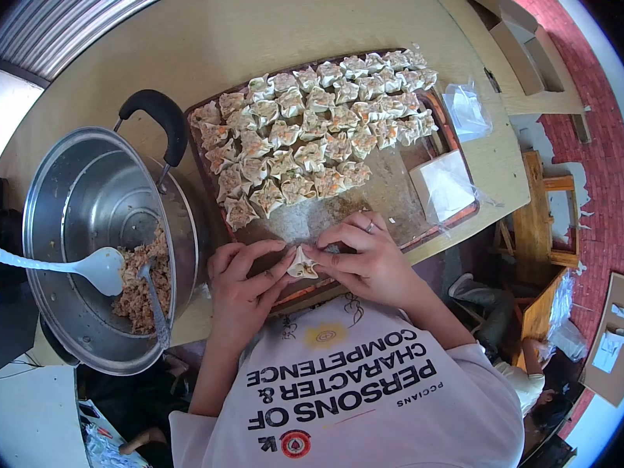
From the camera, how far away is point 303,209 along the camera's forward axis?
293 mm

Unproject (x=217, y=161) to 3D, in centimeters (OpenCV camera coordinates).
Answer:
(-11.0, -8.6, 25.7)

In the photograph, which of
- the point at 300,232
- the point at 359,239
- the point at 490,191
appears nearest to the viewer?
the point at 359,239

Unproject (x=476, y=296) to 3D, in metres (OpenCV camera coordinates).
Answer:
(1.144, 0.420, 1.334)

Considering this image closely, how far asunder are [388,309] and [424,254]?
0.11 metres

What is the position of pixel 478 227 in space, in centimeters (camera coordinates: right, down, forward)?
(28.8, -1.4, 34.0)

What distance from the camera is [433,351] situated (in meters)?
0.21

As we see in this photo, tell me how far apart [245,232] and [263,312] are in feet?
0.33

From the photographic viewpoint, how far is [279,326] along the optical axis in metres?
0.32

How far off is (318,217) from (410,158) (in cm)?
15.7

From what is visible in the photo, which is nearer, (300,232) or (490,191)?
(300,232)

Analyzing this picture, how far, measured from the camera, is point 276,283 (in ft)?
0.89

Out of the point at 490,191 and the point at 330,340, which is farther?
the point at 490,191

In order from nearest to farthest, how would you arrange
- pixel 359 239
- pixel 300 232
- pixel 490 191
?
pixel 359 239 → pixel 300 232 → pixel 490 191

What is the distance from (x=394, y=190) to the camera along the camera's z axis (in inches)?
12.03

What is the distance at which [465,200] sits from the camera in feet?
0.95

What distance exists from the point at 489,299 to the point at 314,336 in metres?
1.60

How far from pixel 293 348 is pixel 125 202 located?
12.29 inches

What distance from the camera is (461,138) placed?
0.33m

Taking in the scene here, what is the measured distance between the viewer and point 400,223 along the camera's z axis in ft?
1.02

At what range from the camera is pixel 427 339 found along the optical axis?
22.9cm

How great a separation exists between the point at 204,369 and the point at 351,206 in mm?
299
